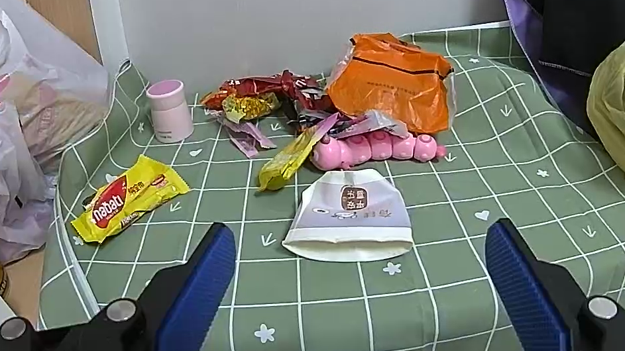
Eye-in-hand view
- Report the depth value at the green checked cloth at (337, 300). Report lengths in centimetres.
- about 27.5 centimetres
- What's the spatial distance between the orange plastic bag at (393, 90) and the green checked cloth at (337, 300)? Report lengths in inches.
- about 9.9 inches
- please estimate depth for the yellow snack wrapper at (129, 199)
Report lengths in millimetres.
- about 352 millimetres
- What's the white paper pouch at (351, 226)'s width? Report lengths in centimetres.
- about 9.5 centimetres
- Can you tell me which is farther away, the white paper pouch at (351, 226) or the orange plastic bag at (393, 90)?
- the orange plastic bag
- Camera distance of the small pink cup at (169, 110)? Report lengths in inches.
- about 17.9 inches
